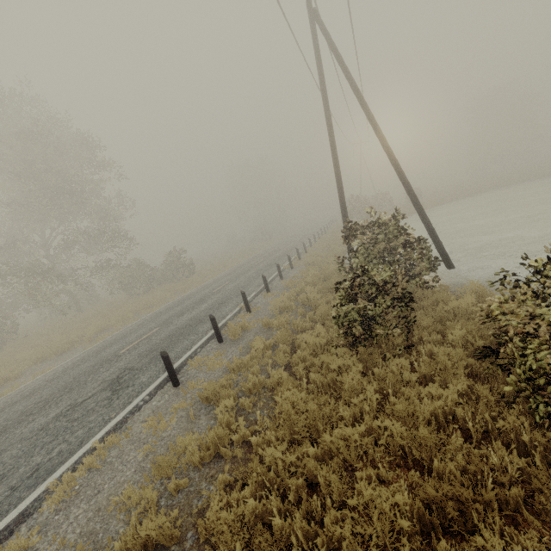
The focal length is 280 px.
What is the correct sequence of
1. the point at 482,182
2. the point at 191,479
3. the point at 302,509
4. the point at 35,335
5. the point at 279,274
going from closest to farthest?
1. the point at 302,509
2. the point at 191,479
3. the point at 279,274
4. the point at 35,335
5. the point at 482,182

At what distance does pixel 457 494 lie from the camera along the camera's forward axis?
9.27 ft

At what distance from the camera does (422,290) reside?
8484 millimetres

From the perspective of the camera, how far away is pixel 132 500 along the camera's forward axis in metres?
4.25

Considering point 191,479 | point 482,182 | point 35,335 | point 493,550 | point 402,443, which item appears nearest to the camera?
point 493,550

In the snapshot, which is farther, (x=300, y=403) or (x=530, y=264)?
(x=300, y=403)

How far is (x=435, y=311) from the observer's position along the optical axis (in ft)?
23.7

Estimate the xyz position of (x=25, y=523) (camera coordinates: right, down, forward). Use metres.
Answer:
(-4.09, 4.04, 4.50)

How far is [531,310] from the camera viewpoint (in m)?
3.63

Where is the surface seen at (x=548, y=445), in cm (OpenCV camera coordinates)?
(331, 206, 333)

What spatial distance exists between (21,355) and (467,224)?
2886 cm

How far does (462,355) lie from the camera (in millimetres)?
5316

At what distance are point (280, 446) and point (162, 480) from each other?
2170 millimetres

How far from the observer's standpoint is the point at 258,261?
25750 millimetres

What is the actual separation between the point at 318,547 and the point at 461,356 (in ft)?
13.2

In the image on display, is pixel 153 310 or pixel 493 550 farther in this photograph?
pixel 153 310

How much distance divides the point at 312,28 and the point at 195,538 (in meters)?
14.6

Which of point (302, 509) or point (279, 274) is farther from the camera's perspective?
point (279, 274)

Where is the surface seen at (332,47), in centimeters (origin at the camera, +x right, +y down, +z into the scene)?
(214, -852, 1031)

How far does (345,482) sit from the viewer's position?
3783mm

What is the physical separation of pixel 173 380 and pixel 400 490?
19.4 feet
